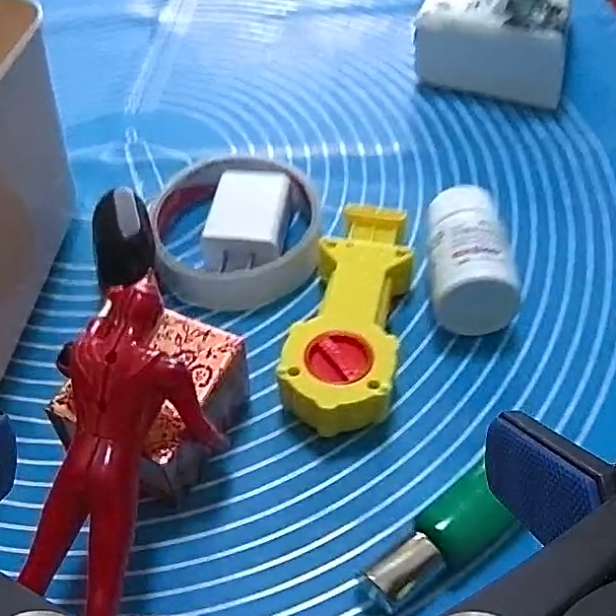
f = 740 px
If the picture loses rows of pixels from its top, does the green cylinder at (463, 517) outlast the white bottle at (473, 249)?
(A) no
(B) yes
-> B
Is it wrong to say that the white charger sits left of the tissue pack from the camera's point of view?
(A) no
(B) yes
-> A
Camera's view: is leftward or rightward the way to push the white charger so it ends up touching the green cylinder at (463, 517)?
(A) leftward
(B) rightward
-> B
Counting objects from the left edge of the photo, would the green cylinder at (463, 517) be counted before the yellow toy?
(A) no
(B) yes
-> A
Would the green cylinder at (463, 517) need a longer hook than the white charger to pull it in to the camera?
(A) yes
(B) no
-> B
If this photo were mirrored horizontally, which would appear on the right, the tissue pack or the yellow toy?
(A) the tissue pack
(B) the yellow toy
-> B
